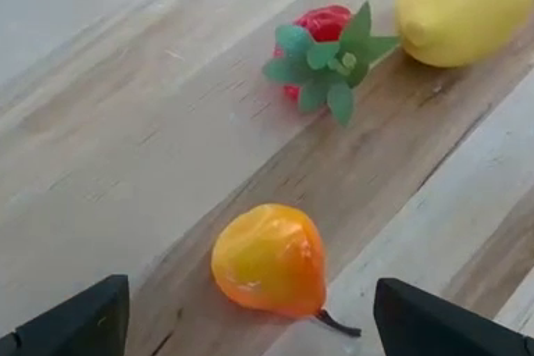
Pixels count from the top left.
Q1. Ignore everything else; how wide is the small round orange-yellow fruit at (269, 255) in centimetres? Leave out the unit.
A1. 3.0

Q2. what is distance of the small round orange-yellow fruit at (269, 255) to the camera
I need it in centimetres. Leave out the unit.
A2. 11.6

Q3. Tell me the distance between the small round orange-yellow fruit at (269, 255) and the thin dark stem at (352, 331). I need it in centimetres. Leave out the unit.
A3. 3.8

